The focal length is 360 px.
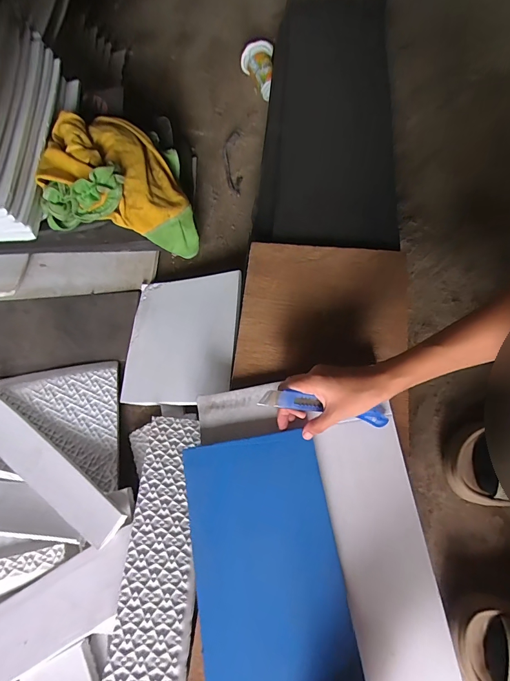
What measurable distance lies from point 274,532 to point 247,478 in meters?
0.062

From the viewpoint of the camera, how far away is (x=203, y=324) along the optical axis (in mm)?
529

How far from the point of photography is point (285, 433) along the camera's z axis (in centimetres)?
41.7

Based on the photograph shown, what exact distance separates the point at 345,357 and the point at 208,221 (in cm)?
36.1

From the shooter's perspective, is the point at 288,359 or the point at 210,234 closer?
the point at 288,359

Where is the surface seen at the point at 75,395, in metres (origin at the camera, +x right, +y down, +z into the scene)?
(-0.265, 0.082, 0.530)

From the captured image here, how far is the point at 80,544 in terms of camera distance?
43.1 cm

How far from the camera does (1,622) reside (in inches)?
16.50

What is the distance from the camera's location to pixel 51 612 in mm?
415

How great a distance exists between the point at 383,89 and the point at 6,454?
34.43 inches

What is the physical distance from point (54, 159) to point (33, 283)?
8.54 inches

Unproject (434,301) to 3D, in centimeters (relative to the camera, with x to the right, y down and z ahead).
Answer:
(29.6, -6.4, 59.1)

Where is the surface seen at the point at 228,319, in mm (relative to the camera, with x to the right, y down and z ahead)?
(-38, -30, 515)

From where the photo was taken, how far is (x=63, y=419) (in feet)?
1.698

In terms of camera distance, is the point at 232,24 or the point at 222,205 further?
the point at 232,24

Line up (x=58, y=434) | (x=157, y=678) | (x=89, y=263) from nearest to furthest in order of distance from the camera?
(x=157, y=678) → (x=58, y=434) → (x=89, y=263)

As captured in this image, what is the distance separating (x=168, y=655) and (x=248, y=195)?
675 millimetres

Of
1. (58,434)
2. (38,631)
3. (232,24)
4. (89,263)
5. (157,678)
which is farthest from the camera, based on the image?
(232,24)

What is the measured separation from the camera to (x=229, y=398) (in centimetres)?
44.7

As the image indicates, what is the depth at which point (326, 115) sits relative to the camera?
0.726 metres

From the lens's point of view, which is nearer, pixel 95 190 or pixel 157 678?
pixel 157 678

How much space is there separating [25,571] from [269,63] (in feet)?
3.126

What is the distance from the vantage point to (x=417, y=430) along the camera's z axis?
0.525m
